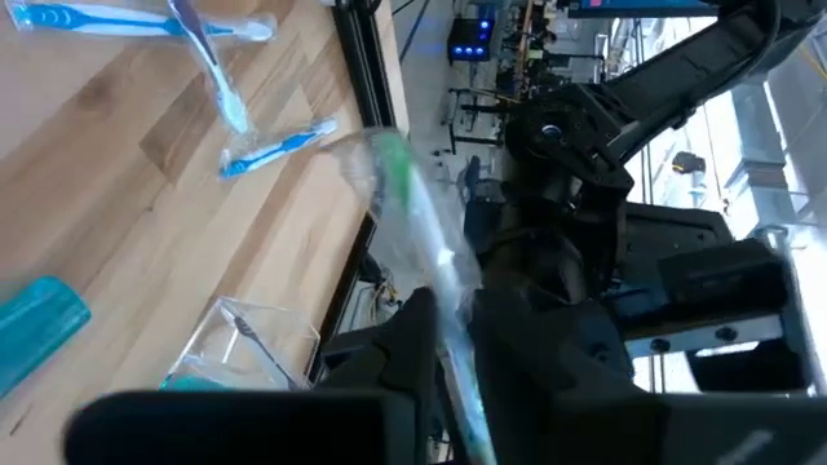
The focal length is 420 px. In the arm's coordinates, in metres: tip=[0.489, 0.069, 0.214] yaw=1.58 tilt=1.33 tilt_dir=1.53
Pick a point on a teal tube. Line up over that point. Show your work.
Teal tube: pixel (38, 328)
Going straight down, the gripper lands at: (454, 305)
Offset right in the picture ≈ 0.026 m, after correcting for the viewing angle (in raw pixels, the point is left of the landing spot)
Offset up in the picture ≈ -0.063 m
Picture right, in the arm's axes = (cos(yaw), sin(yaw)) = (cos(1.58), sin(1.58)) = (-0.009, 1.000)
Picture up, in the arm's axes = (-sin(yaw), cos(yaw)) = (-1.000, -0.009)
Move = offset right × picture right + offset up × picture up = 0.026 × (-0.009, 1.000) + (-0.063) × (-1.000, -0.009) = (0.063, 0.027) m
Target = tip + move = (0.489, 0.069) + (0.063, 0.027) = (0.552, 0.096) m
Distance to move = √(0.063² + 0.027²) = 0.069 m
Lined up already (within 0.02 m)? 0.069 ≥ 0.02, so no
